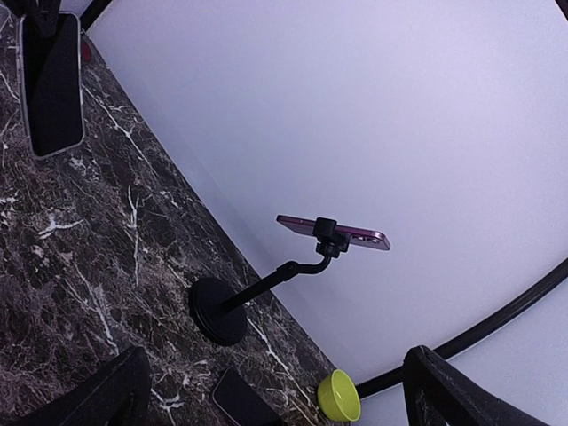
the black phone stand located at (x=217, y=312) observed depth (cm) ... 42.1
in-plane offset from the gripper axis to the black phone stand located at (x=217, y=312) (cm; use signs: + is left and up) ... [8.5, -22.3]
